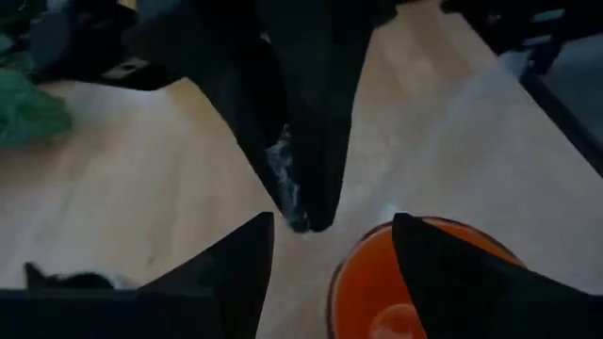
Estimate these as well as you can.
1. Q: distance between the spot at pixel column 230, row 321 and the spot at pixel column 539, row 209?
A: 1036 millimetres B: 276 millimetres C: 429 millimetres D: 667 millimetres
B
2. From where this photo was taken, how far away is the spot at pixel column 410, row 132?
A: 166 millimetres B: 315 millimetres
B
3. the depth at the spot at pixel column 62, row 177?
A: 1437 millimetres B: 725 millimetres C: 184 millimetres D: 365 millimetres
D
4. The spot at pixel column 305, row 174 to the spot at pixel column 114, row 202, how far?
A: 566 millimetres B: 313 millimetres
B
